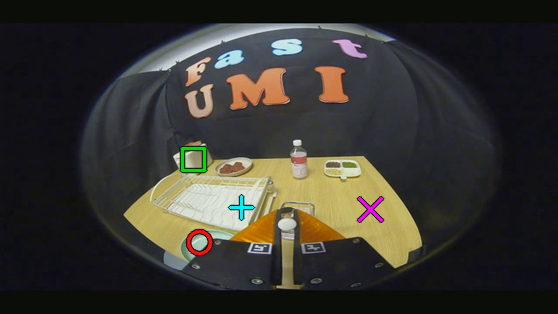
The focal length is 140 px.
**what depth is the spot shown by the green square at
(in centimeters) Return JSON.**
{"value_cm": 62.7}

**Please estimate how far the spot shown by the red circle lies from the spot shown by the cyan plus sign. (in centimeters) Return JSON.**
{"value_cm": 20.0}

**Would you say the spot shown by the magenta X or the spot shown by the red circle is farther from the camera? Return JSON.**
{"value": "spot shown by the magenta X"}

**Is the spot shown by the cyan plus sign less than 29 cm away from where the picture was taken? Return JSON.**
{"value": false}

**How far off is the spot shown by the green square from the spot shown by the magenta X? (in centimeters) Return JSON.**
{"value_cm": 80.1}

